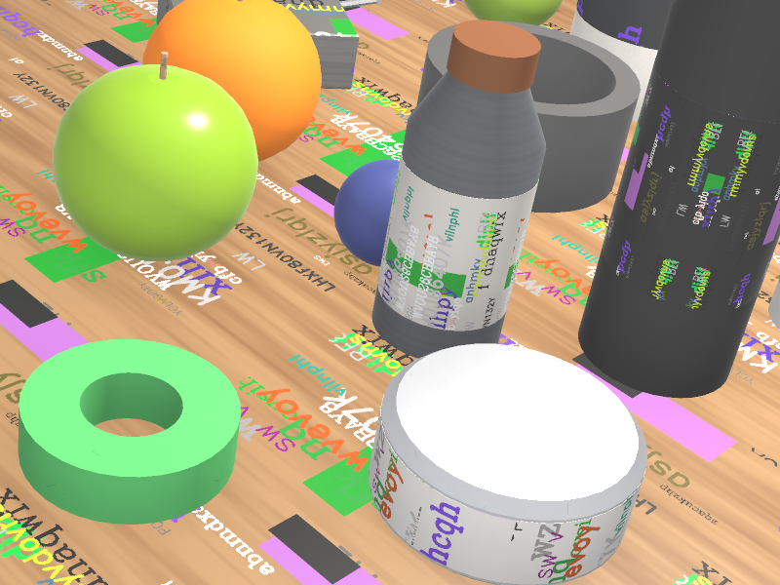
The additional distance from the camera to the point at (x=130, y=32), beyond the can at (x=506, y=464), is 293 mm.
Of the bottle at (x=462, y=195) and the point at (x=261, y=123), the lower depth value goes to the bottle at (x=462, y=195).
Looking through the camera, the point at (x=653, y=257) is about 496 mm away.
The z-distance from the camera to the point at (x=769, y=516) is 475 mm.
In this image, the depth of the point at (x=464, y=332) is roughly 512 mm.
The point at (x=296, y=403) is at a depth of 485 mm.
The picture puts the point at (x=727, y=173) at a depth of 471 mm.
